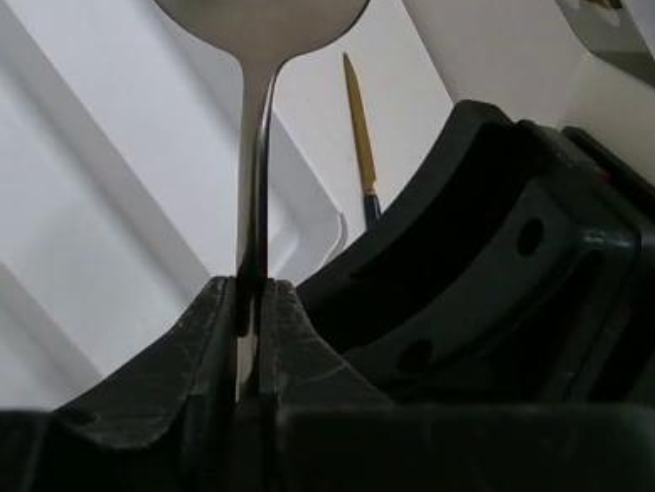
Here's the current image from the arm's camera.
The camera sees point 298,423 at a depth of 3 centimetres.
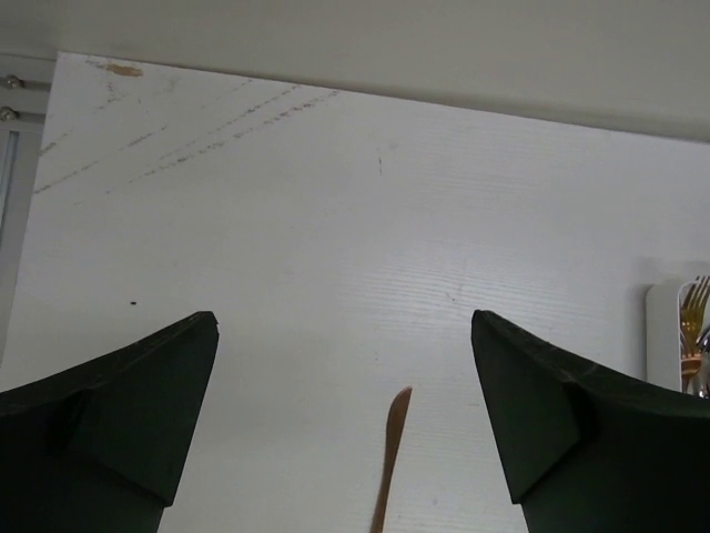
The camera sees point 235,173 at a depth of 38 centimetres.
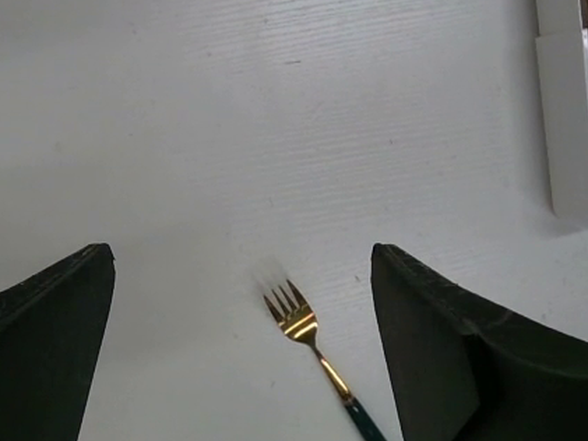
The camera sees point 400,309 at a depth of 12 centimetres.
